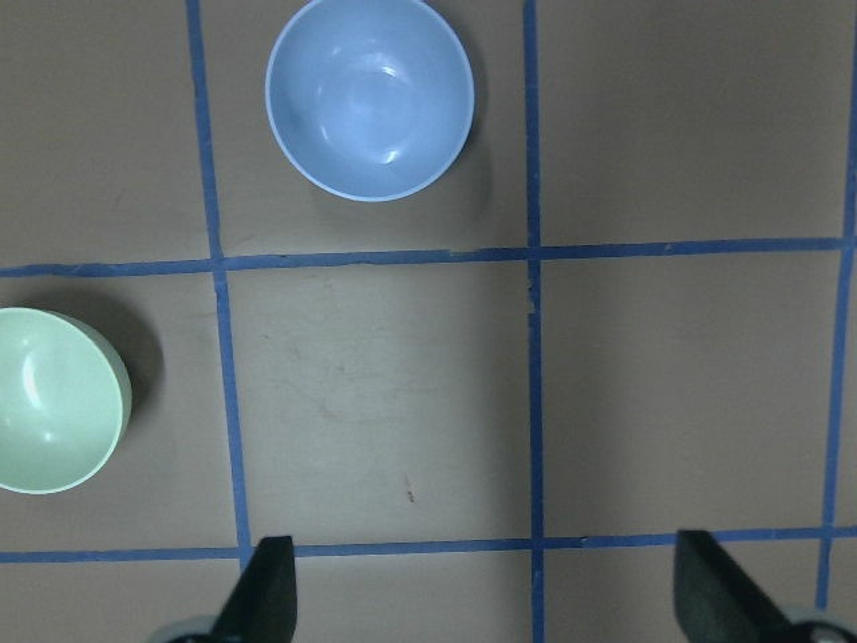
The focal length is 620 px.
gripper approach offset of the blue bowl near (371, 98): 0.31 m
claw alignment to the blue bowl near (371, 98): left 0.06 m / up 0.19 m
